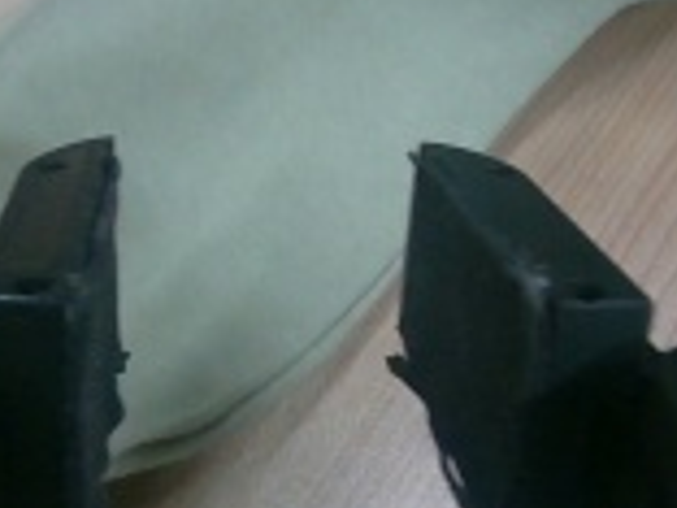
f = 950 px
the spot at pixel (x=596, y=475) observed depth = 0.083m.
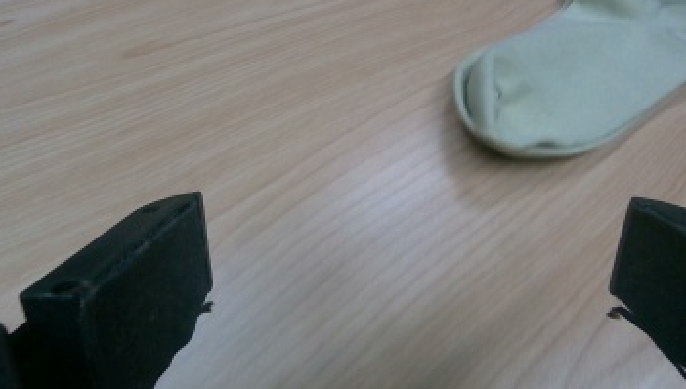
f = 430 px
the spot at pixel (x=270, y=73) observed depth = 0.206m.
